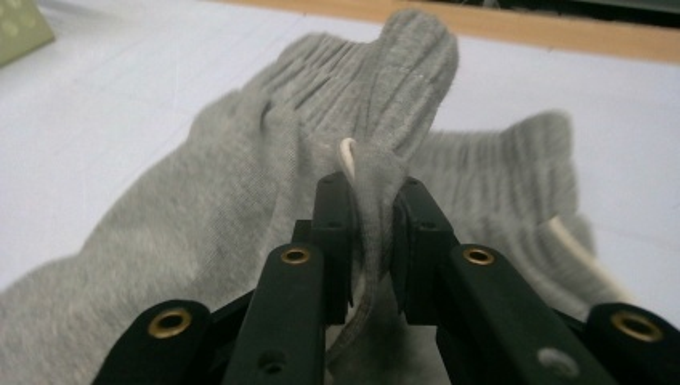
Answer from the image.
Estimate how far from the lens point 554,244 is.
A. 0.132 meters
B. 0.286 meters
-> A. 0.132 meters
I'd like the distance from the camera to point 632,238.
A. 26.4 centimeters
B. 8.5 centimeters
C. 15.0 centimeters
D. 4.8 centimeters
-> C. 15.0 centimeters
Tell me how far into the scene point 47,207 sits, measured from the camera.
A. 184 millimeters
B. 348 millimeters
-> A. 184 millimeters
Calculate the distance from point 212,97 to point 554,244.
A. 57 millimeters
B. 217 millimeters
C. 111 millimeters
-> B. 217 millimeters
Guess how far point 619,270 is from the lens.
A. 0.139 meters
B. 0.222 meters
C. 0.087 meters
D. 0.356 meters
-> A. 0.139 meters
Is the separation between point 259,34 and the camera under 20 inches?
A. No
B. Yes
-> B. Yes
